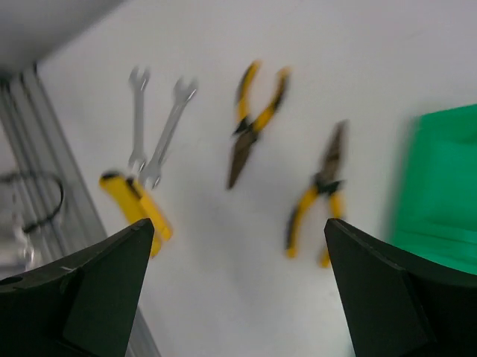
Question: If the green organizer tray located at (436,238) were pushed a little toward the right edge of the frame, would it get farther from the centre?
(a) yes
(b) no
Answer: (a)

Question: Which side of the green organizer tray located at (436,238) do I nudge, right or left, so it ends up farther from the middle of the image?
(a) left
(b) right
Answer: (a)

